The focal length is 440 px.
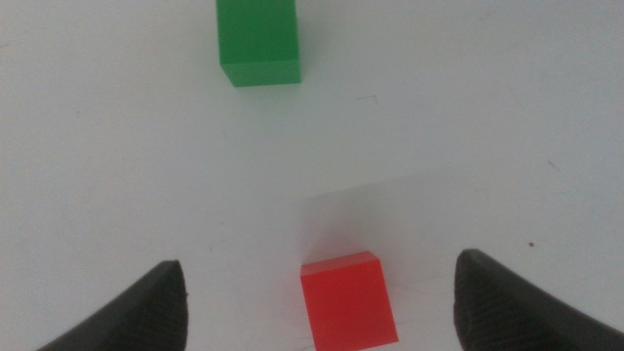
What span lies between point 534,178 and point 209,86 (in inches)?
9.62

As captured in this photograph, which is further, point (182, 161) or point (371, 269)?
point (182, 161)

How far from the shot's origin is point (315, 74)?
31.9 centimetres

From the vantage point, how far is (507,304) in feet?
0.299

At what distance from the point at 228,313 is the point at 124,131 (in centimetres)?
14.7

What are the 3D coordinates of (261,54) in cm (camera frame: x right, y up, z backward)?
(-2.9, 7.0, -25.3)

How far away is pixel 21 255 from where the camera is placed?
30.6 centimetres

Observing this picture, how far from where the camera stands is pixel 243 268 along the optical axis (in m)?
0.306

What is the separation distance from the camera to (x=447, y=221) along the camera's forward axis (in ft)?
1.045

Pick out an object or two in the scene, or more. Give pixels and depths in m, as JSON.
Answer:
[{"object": "green cube", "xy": [255, 41], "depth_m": 0.253}, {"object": "red cube", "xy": [348, 299], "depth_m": 0.244}]

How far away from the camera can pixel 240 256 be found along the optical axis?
307mm

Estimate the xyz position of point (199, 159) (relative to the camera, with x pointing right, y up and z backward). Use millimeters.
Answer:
(-79, 12, -313)

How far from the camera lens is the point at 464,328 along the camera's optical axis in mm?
114

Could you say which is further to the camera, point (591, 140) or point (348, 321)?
point (591, 140)

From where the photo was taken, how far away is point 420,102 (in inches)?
12.70

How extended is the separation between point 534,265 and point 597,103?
12.9 centimetres

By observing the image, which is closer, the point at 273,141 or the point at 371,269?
the point at 371,269

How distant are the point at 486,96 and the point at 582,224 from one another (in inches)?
4.52
